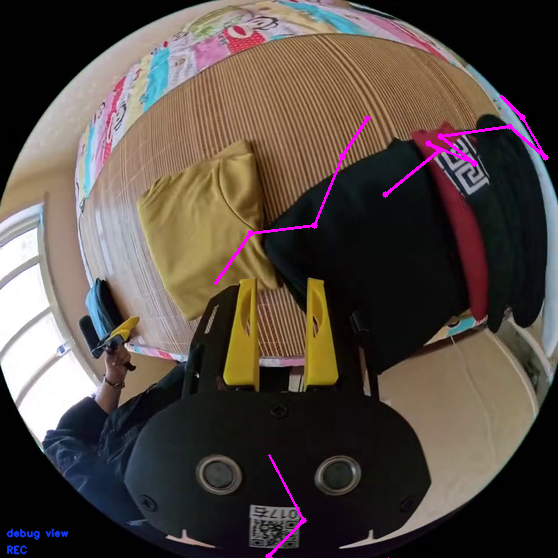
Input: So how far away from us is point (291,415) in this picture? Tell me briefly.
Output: The distance between the lens and point (291,415) is 0.043 m.
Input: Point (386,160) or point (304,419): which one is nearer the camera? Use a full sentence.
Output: Out of point (386,160) and point (304,419), closest to the camera is point (304,419).
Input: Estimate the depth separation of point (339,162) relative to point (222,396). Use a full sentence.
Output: The distance from the camera to point (339,162) minus the distance to point (222,396) comes out to 0.130 m.
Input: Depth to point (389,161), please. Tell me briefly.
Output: From the lens, point (389,161) is about 0.141 m away.
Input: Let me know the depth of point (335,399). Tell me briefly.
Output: The range from the camera to point (335,399) is 0.047 m.
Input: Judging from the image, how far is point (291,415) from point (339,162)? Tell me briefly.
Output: The 3D distance between point (291,415) and point (339,162) comes to 0.263 m.
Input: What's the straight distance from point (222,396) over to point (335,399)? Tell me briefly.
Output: Going straight from point (222,396) to point (335,399) covers 0.040 m.
